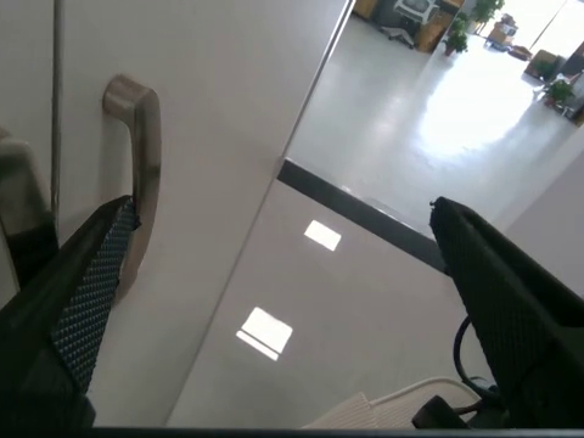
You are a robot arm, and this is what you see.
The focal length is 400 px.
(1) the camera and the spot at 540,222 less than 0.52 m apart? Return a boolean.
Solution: false
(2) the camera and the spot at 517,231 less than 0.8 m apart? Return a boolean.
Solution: false
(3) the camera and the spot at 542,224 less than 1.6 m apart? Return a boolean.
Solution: true
